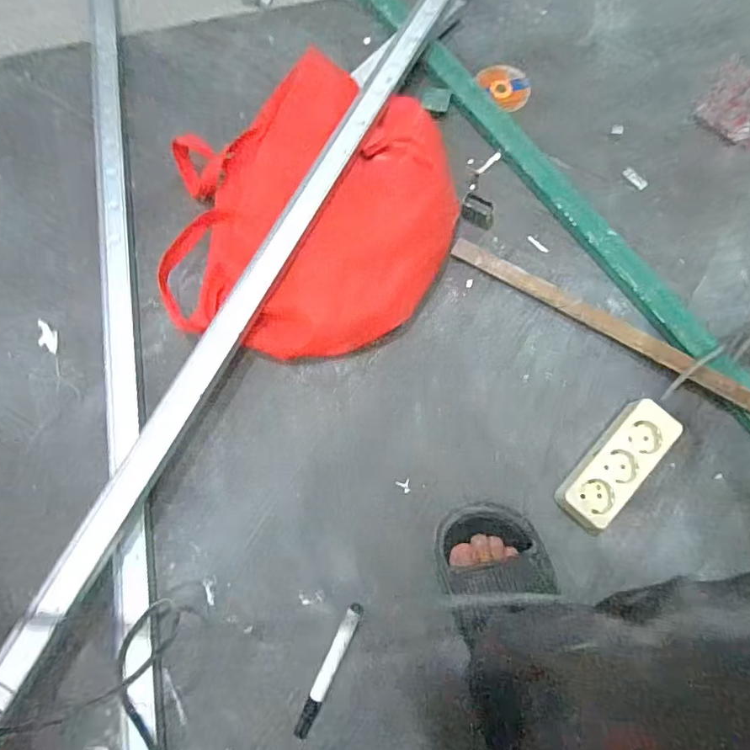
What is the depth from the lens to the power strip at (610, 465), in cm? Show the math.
Opposite edges: (662, 408), (573, 519)
Physical size across the line of sight ≈ 16.5 cm
Apparent size = √((662 - 573)² + (519 - 408)²) = 142 px
Focal length ≈ 490 px
Distance = focal length × physical size / apparent size = 490 × 16.5 / 142 = 56.9 cm
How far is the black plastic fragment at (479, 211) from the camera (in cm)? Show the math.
Opposite edges: (461, 202), (493, 219)
Physical size across the line of sight ≈ 4.8 cm
Apparent size = √((493 - 461)² + (219 - 202)²) = 36 px
Distance = focal length × physical size / apparent size = 490 × 4.8 / 36 = 65.3 cm
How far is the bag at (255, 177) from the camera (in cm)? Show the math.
Opposite edges: (309, 47), (307, 359)
Physical size across the line of sight ≈ 39.4 cm
Apparent size = √((309 - 307)² + (359 - 47)²) = 312 px
Distance = focal length × physical size / apparent size = 490 × 39.4 / 312 = 61.9 cm
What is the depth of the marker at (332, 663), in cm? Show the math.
Opposite edges: (358, 603), (297, 738)
Physical size across the line of sight ≈ 16.1 cm
Apparent size = √((358 - 297)² + (738 - 603)²) = 148 px
Distance = focal length × physical size / apparent size = 490 × 16.1 / 148 = 53.3 cm
